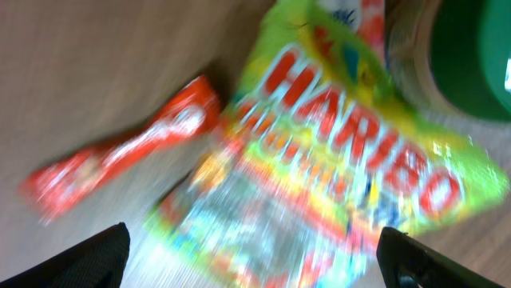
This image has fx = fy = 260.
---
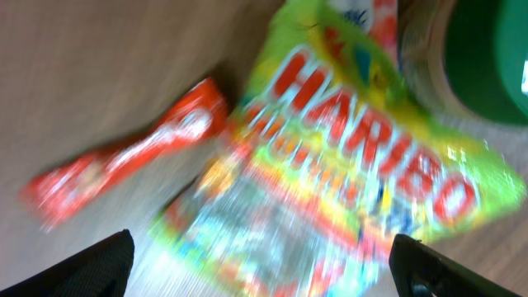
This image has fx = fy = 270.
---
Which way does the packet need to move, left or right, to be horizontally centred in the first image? right
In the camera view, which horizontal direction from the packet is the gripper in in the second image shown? right
